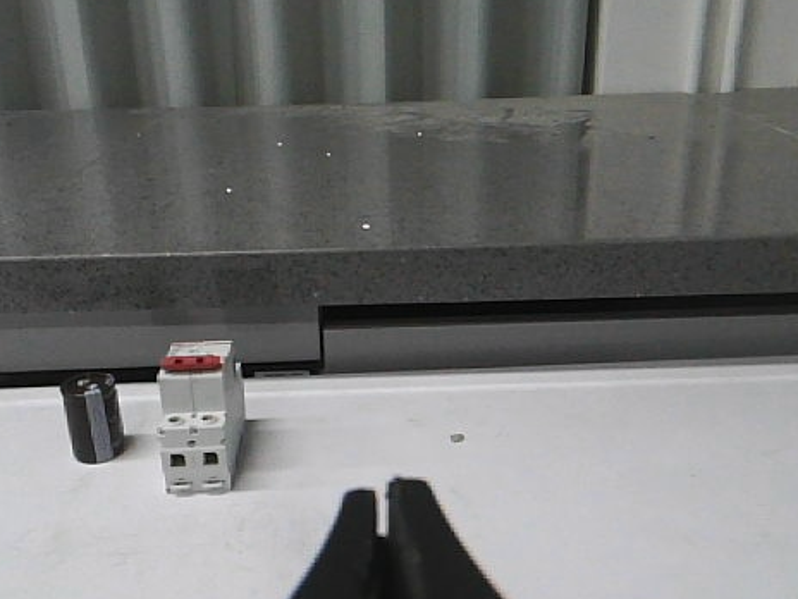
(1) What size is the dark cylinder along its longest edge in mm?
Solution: Approximately 51 millimeters
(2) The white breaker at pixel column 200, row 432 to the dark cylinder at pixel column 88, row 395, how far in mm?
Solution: Approximately 79 millimeters
